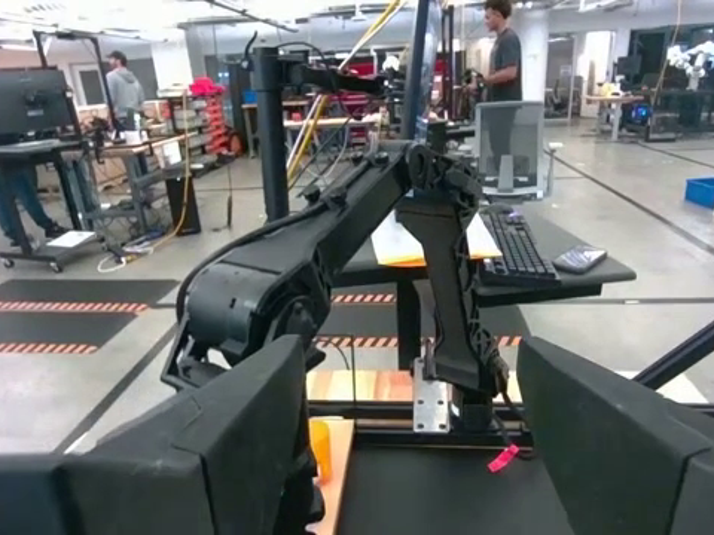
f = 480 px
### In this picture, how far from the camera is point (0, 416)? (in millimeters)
2167 millimeters or so.

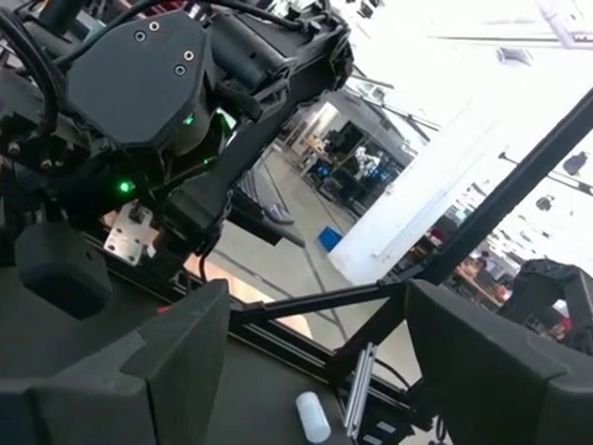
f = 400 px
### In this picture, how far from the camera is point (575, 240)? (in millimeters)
3912 millimeters or so.

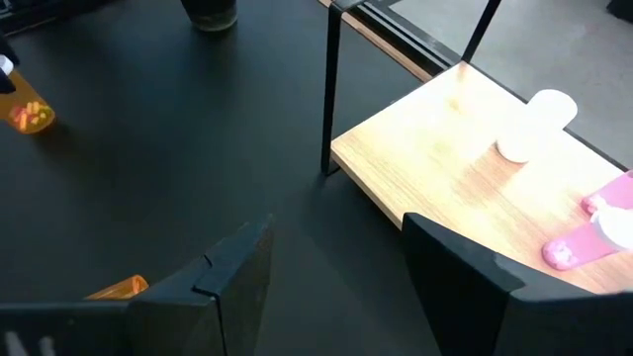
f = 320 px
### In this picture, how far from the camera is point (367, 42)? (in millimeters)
449 millimeters or so.

